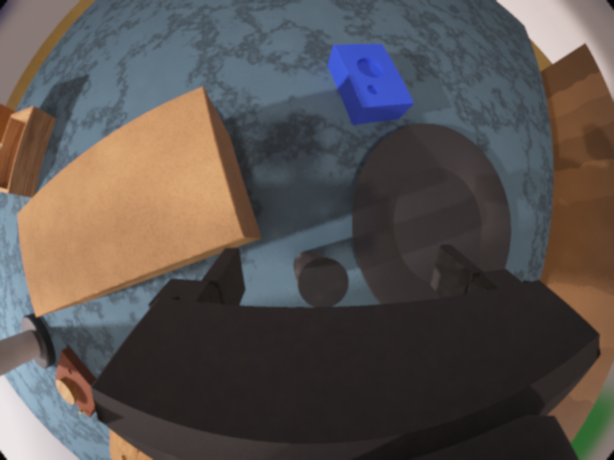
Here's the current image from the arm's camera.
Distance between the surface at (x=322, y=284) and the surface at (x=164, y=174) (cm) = 11 centimeters
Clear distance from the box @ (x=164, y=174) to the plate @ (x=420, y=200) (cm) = 8 centimeters
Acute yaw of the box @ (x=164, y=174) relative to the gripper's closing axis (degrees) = 19°
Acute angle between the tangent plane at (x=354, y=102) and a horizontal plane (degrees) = 89°
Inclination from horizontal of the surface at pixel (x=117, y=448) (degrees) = 0°
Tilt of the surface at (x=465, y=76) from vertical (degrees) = 90°
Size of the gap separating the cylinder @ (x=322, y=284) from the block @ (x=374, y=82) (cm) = 13 centimeters
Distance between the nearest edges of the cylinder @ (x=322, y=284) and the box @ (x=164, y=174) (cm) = 3 centimeters
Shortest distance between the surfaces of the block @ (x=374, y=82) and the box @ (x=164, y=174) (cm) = 12 centimeters
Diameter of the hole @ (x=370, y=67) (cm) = 3 centimeters
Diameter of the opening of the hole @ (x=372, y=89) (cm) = 1 centimeter
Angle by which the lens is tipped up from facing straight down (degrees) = 5°
